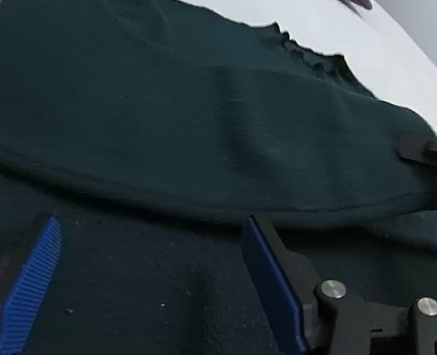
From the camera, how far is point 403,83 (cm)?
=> Close to 53.0 cm.
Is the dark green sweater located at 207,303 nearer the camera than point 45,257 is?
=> nope
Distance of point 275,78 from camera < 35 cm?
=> yep
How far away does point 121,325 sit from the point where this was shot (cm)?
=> About 11.0 cm.
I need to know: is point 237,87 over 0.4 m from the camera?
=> nope
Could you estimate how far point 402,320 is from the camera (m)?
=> That's 0.073 m.
